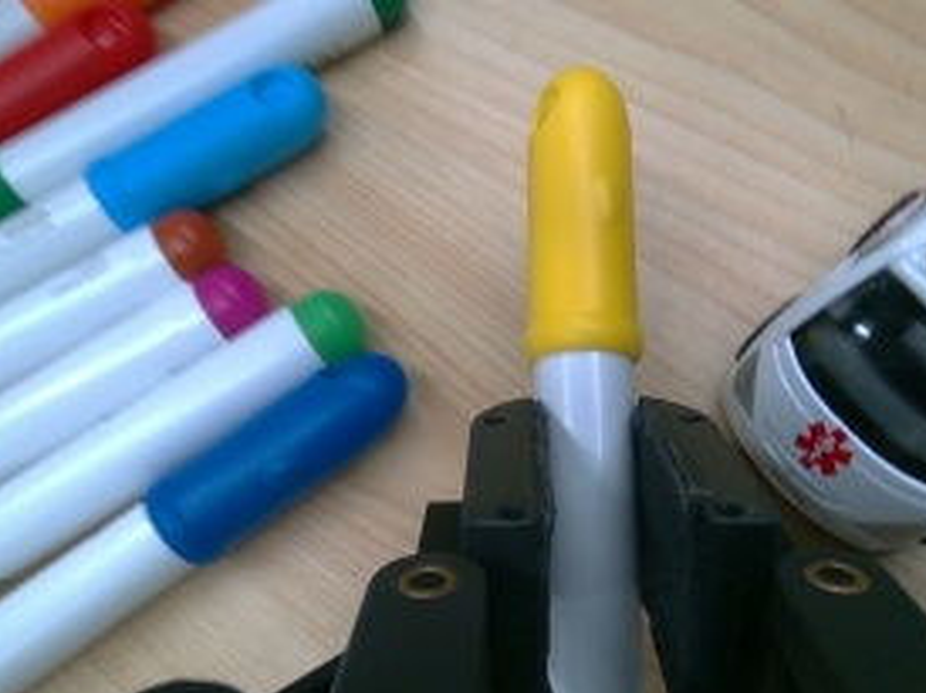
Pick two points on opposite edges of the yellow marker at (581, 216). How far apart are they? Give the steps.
Physical size ≈ 1.5 cm
Edges: (528, 216), (633, 216)
Size in the image = 633 - 528 = 105 px
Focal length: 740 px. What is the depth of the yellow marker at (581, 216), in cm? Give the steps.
Depth = focal length * physical size / size in the image = 740 * 1.5 / 105 = 10.6 cm
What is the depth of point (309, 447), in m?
0.123
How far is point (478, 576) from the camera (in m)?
0.068
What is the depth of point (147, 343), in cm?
13.0
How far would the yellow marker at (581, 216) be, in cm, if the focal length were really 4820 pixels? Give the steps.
Depth = focal length * physical size / size in the image = 4820 * 1.5 / 105 = 68.9 cm
